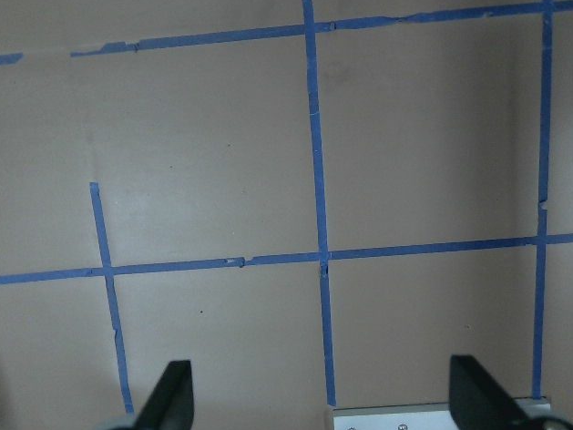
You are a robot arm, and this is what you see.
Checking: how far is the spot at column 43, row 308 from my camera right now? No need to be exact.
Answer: About 50 centimetres from the camera.
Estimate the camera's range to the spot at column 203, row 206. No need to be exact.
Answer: Its depth is about 47 centimetres.
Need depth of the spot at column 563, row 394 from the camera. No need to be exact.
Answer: 50 centimetres from the camera.
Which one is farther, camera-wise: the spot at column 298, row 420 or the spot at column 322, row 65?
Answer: The spot at column 298, row 420 is the farther one.
